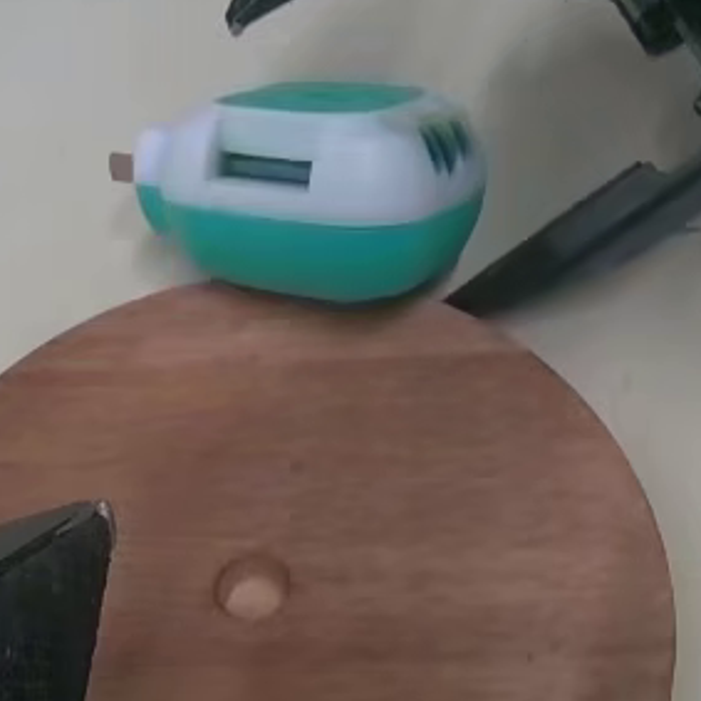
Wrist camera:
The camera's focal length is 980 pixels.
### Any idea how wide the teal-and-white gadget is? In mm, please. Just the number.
44

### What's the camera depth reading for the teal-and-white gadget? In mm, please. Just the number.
185

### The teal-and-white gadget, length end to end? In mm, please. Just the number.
73

